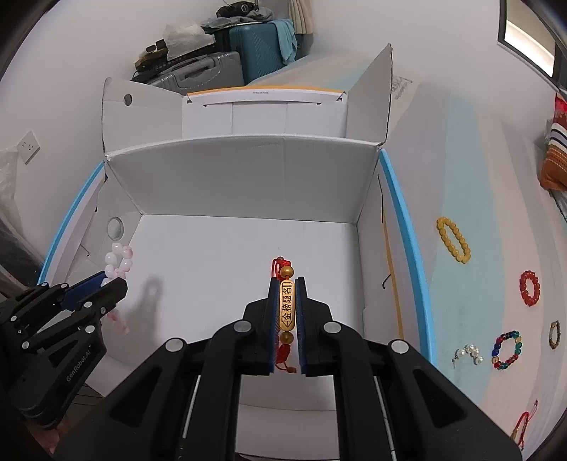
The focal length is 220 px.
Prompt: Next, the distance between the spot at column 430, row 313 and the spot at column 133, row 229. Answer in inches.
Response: 14.4

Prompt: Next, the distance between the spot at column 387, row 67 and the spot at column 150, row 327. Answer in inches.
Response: 15.1

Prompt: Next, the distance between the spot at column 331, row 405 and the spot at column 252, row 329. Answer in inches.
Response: 6.3

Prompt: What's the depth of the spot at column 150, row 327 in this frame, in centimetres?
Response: 19.7

